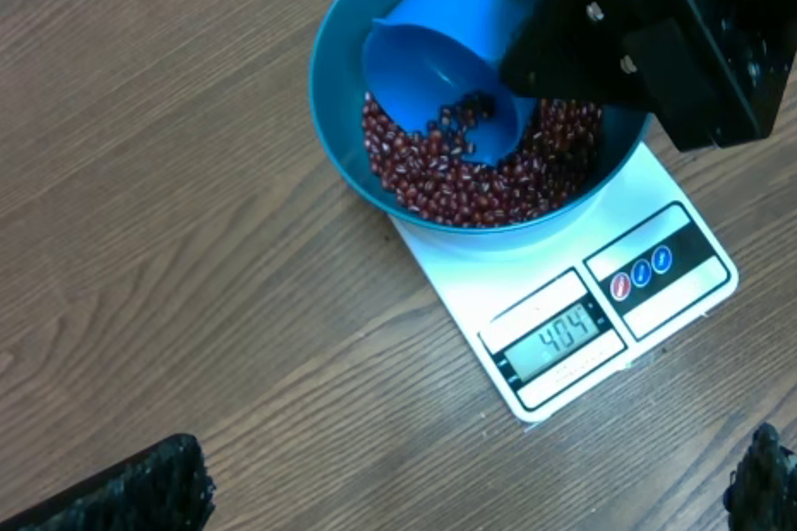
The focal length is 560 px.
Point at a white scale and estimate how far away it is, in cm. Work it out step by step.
Pixel: (568, 292)
Endpoints: (459, 326), (678, 188)
Apparent size = √((678 - 459)² + (326 - 188)²) = 259 px
Physical size ≈ 15.1 cm
Depth = focal length · physical size / apparent size = 560 · 15.1 / 259 = 32.6 cm
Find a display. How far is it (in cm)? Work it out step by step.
Pixel: (559, 336)
Endpoints: (512, 367), (590, 317)
Apparent size = √((590 - 512)² + (367 - 317)²) = 93 px
Physical size ≈ 5.3 cm
Depth = focal length · physical size / apparent size = 560 · 5.3 / 93 = 31.9 cm
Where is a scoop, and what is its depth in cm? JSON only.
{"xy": [441, 29], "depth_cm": 23.8}
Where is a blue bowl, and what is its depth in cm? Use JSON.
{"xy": [335, 112], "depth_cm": 28.0}
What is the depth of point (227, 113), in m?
0.387
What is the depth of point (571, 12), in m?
0.191
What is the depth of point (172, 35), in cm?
40.6
